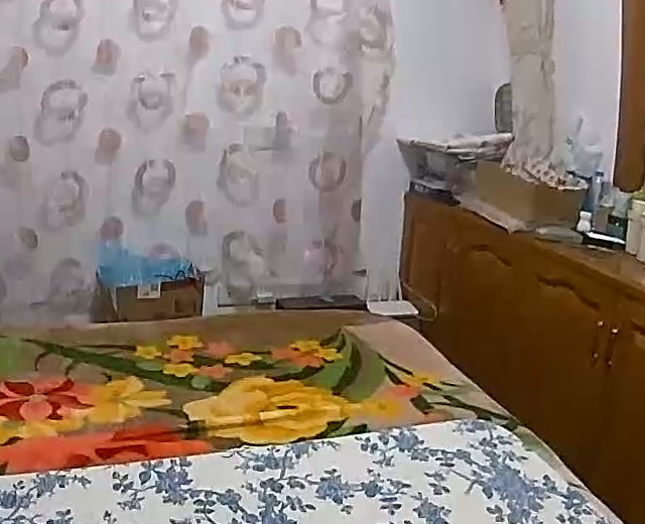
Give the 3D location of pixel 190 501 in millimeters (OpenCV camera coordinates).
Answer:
(-100, 183, 447)

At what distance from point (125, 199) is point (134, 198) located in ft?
0.102

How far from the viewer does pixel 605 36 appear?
76.62 inches

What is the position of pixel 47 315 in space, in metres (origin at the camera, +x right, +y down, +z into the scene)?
(-0.943, 0.164, 2.006)

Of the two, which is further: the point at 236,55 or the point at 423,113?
the point at 423,113

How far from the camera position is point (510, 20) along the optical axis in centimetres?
219.7

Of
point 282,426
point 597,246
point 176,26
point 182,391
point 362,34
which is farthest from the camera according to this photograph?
point 362,34

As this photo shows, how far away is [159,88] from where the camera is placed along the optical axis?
2.008 meters

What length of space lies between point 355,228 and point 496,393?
810 millimetres

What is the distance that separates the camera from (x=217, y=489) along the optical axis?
464mm

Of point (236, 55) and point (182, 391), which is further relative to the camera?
point (236, 55)

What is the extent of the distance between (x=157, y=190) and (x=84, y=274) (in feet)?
1.255

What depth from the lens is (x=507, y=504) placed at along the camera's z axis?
18.88 inches

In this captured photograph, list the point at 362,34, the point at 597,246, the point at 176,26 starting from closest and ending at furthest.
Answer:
the point at 597,246
the point at 176,26
the point at 362,34

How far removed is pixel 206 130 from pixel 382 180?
699 mm

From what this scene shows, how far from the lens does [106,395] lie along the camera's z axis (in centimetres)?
114.5

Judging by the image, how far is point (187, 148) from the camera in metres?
2.088

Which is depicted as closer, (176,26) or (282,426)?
(282,426)

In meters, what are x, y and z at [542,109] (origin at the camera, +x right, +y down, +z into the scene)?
(0.815, -0.587, 2.172)

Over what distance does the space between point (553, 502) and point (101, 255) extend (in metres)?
1.844

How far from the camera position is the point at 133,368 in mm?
1272

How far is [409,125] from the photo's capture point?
7.855 ft

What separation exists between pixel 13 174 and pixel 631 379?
1938 millimetres
